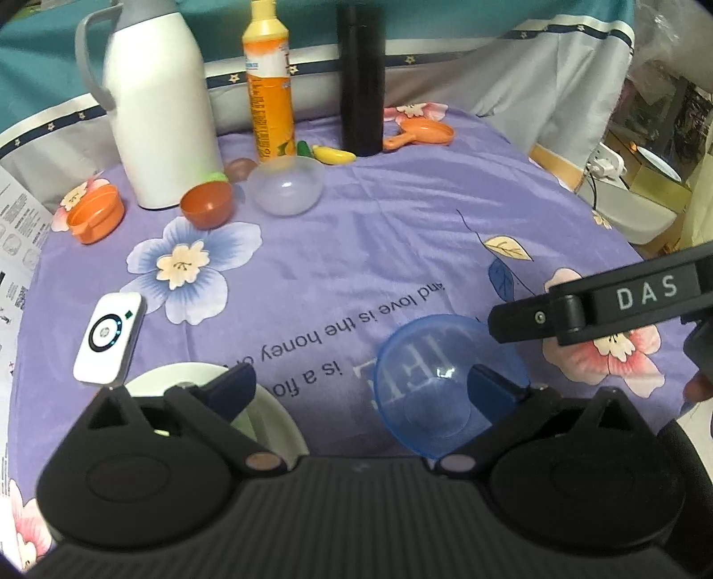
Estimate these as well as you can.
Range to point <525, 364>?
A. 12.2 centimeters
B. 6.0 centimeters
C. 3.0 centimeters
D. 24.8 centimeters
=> D. 24.8 centimeters
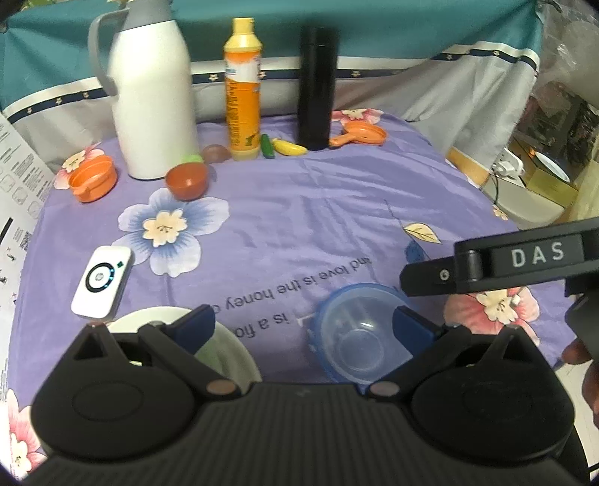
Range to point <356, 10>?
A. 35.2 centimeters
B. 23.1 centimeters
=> A. 35.2 centimeters
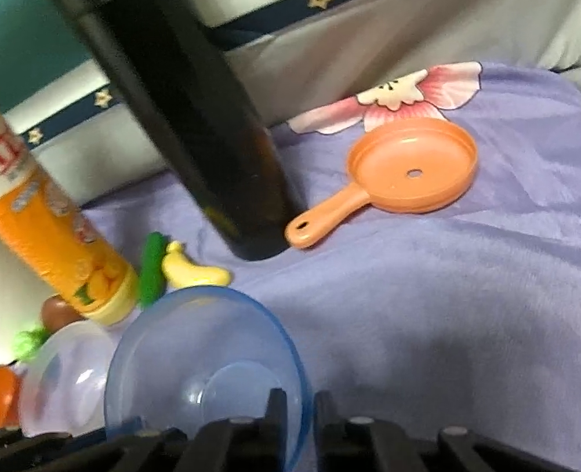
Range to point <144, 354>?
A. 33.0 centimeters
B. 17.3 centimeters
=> B. 17.3 centimeters
